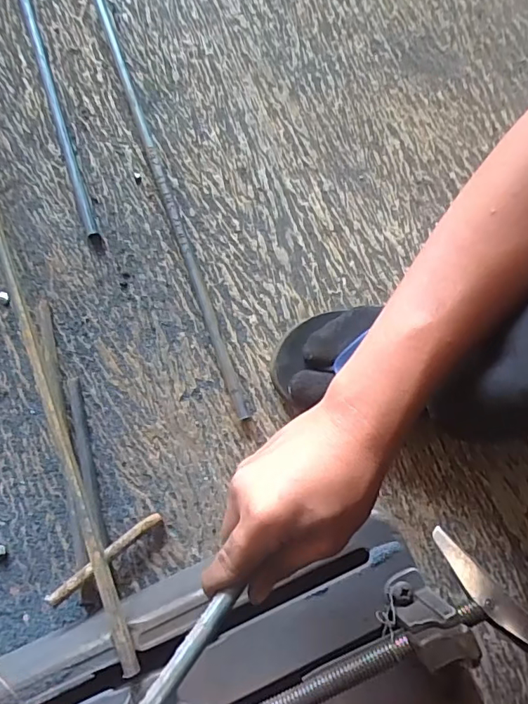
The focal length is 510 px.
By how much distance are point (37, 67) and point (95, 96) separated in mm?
72

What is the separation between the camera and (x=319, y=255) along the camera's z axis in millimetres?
534

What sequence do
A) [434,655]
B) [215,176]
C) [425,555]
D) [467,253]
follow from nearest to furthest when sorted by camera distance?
[467,253] < [434,655] < [425,555] < [215,176]

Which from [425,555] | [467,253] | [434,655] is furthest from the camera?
[425,555]

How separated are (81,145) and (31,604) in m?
0.463

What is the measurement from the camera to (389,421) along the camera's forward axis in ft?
0.924

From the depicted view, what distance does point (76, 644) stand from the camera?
39.9 cm

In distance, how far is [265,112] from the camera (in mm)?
566

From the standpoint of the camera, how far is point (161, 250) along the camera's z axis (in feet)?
1.735

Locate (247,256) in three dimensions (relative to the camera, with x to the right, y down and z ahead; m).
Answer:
(-0.017, -0.101, 0.531)

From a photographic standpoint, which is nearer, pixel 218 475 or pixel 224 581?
pixel 224 581

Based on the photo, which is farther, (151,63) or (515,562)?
(151,63)

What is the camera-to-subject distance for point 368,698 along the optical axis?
15.60 inches

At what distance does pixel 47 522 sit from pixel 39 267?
25.3cm

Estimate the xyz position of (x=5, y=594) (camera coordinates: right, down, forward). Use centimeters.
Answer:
(-23.7, 22.1, 45.8)

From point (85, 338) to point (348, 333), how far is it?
0.857 feet

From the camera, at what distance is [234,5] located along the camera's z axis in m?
0.587

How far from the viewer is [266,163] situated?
552 millimetres

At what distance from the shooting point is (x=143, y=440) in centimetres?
48.9

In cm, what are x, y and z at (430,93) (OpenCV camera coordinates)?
(18.9, -29.3, 57.8)

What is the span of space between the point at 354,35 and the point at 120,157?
305 mm

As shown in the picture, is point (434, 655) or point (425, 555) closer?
point (434, 655)

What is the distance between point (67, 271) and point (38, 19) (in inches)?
11.85
